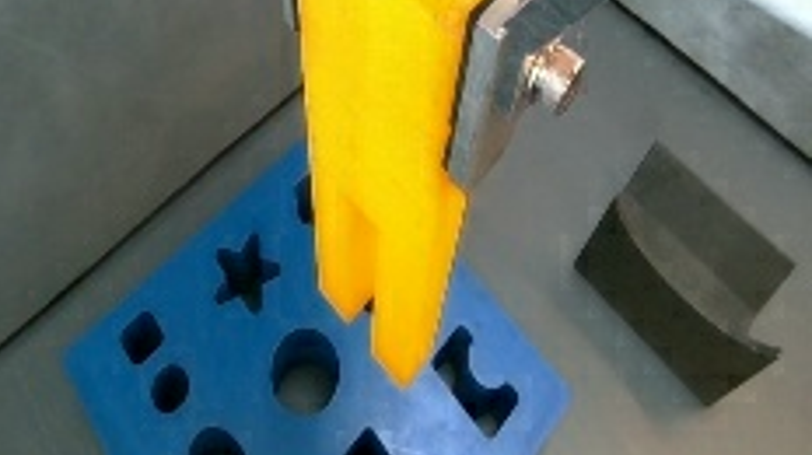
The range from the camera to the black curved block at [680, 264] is 43.6 centimetres.
